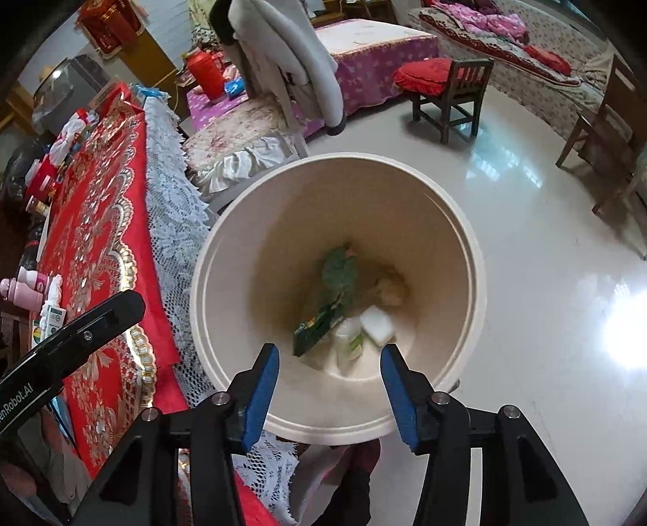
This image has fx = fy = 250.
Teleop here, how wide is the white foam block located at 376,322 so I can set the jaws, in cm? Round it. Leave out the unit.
6
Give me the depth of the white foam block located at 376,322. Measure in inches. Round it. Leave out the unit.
15
